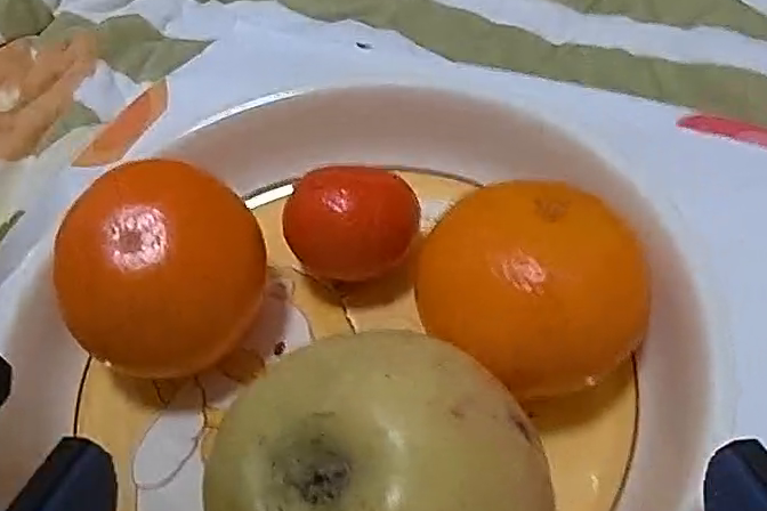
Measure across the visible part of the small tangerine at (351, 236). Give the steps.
Physical size ≈ 3.3 cm
Edge pixels: (351, 165), (351, 285)
Size in pixels = 285 − 165 = 120 px
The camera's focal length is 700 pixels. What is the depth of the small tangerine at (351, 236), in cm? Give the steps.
Distance from the camera = focal length × physical size / size in pixels = 700 × 3.3 / 120 = 19.2 cm
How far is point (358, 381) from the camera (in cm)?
12.1
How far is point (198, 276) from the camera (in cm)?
17.0
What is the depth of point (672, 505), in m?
0.133
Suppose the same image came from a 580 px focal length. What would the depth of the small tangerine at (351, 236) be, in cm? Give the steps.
Distance from the camera = focal length × physical size / size in pixels = 580 × 3.3 / 120 = 15.9 cm
